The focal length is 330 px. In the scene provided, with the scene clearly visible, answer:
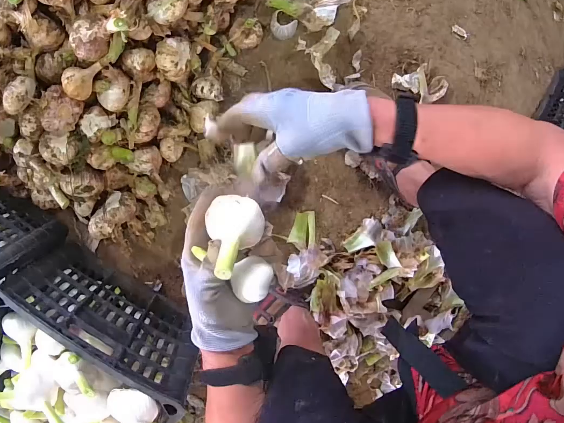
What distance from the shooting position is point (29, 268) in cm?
38.0

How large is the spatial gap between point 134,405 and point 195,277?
0.204 metres

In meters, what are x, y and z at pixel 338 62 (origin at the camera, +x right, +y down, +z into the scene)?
(0.096, -0.230, 0.480)

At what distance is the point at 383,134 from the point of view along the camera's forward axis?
0.275m

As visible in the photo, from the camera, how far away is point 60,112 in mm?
326

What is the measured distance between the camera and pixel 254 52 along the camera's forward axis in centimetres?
46.1

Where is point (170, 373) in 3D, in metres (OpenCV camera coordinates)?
(-0.138, 0.226, 0.394)

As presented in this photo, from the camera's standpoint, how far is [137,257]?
527mm

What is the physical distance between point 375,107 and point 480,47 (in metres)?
0.439

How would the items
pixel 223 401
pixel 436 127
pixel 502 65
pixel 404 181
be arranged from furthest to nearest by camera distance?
pixel 502 65 > pixel 404 181 > pixel 223 401 > pixel 436 127

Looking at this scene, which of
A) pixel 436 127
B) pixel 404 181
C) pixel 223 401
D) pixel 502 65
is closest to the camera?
pixel 436 127

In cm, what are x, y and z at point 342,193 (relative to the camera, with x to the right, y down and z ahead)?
(9.9, -2.8, 53.7)

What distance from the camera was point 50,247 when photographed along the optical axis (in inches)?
17.71

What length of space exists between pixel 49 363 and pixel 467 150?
536 mm

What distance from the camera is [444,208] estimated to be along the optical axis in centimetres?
31.2

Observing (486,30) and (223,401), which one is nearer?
(223,401)

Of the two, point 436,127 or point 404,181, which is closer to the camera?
point 436,127

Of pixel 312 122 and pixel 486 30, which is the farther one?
pixel 486 30

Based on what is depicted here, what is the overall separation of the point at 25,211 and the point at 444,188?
64.1 cm

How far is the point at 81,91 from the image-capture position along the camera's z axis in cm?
31.5

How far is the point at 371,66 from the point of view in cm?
48.7

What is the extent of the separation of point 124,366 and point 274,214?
0.323m

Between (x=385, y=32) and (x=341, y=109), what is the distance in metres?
0.316
